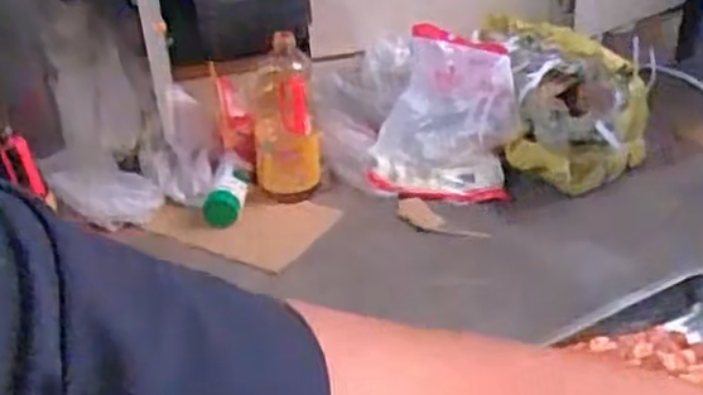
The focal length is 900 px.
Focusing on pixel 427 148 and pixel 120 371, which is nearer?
pixel 120 371

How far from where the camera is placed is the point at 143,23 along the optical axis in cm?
149.4

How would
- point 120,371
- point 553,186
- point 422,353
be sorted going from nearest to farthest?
point 120,371
point 422,353
point 553,186

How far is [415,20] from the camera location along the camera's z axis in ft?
5.238

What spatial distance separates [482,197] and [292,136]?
0.334m

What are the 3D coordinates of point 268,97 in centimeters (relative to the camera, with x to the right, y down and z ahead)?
(-13.5, -16.2, 146.7)

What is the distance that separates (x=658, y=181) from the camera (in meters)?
1.438

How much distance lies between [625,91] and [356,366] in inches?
49.80

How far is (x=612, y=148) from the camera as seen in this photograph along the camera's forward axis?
1390 mm

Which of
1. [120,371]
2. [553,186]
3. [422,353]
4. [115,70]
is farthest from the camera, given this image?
[115,70]

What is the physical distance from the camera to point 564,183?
4.555 ft

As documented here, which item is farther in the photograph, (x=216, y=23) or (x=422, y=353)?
(x=216, y=23)

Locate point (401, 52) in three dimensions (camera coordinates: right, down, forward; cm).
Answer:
(8.7, -25.2, 157.4)

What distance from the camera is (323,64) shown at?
158.5 centimetres

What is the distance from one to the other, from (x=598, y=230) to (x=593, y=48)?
12.09 inches

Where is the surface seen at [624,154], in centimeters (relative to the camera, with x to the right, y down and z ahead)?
(42.2, -6.7, 141.1)

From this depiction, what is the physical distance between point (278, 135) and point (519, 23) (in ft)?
1.556

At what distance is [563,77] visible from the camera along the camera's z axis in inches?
56.33

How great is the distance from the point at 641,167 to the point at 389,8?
50.8 cm

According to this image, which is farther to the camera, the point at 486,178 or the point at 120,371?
the point at 486,178

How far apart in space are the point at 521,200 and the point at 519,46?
260mm

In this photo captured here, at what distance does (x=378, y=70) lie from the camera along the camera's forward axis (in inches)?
62.05

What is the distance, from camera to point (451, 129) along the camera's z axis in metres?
1.488
